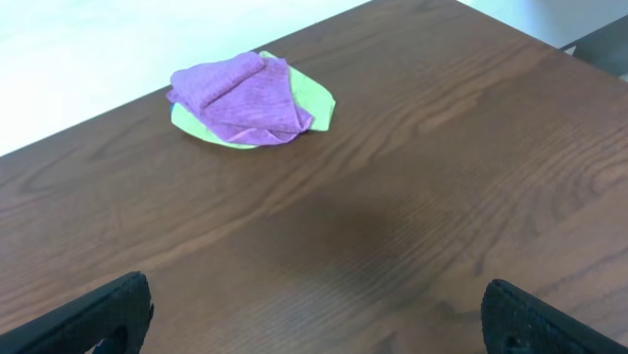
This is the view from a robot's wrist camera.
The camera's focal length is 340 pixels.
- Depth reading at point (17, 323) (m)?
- 0.367m
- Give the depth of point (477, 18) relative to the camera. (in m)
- 0.602m
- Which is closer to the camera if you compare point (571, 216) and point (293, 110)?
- point (571, 216)
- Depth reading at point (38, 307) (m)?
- 0.375m
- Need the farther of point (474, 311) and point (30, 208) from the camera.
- point (30, 208)
